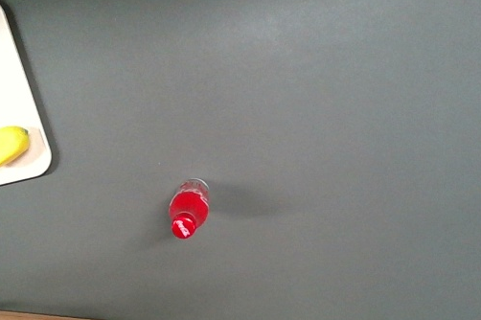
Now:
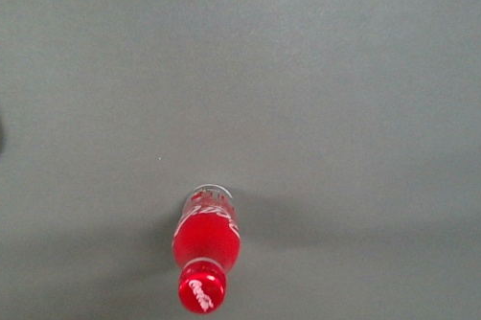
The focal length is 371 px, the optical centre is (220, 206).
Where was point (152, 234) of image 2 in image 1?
[157, 213]
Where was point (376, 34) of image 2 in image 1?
[291, 77]
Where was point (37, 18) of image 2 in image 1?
[79, 81]
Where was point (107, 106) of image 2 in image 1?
[124, 132]
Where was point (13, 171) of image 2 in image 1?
[66, 177]
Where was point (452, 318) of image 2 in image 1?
[366, 262]
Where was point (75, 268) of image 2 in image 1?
[107, 239]
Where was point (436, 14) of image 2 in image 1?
[328, 63]
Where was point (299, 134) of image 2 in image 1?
[248, 143]
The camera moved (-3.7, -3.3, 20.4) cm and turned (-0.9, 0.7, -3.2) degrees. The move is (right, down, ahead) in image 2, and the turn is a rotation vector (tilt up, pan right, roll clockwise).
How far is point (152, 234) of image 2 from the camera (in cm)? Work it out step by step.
Match in image 1: (157, 213)
Lens distortion: small
With the camera's turn undone = (157, 213) rotated by (0.9, -0.7, 3.2) degrees = (152, 204)
Disparity in y = 204 − 234 = -30 px
Pixels from centre = 204 − 206 = -2 px
Depth = (focal length × move down − pixels from centre × move ahead) ÷ disparity = (371 × (-3.3) − (-2) × 20.4) ÷ (-30) = (-1224.3 − (-40.8)) ÷ (-30) = -1183.5 ÷ (-30) = 39.5 cm
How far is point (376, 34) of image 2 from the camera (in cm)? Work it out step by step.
Match in image 1: (291, 77)
Lens distortion: small
With the camera's turn undone = (291, 77) rotated by (0.9, -0.7, 3.2) degrees = (294, 75)
Disparity in x = 294 − 376 = -82 px
Pixels from centre = 294 − 220 = 74 px
Depth = (focal length × move right − pixels from centre × move ahead) ÷ disparity = (371 × (-3.7) − 74 × 20.4) ÷ (-82) = (-1372.7 − 1509.6) ÷ (-82) = -2882.3 ÷ (-82) = 35.2 cm
